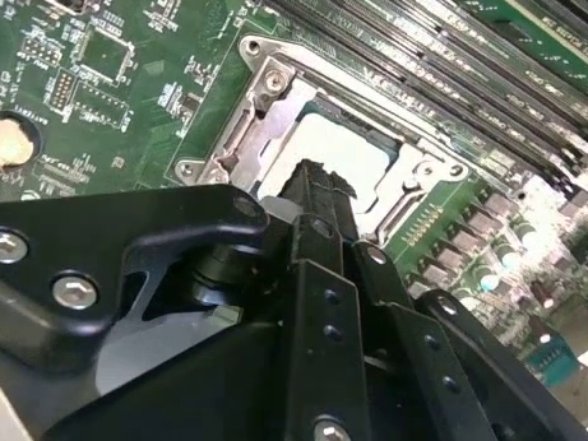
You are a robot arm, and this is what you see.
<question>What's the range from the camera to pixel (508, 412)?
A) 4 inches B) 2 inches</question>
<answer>A) 4 inches</answer>
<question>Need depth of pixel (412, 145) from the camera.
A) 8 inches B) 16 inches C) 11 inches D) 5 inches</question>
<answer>A) 8 inches</answer>
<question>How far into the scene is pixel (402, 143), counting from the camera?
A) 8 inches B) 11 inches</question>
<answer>A) 8 inches</answer>
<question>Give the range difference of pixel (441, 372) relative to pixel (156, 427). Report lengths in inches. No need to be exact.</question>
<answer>1 inch</answer>
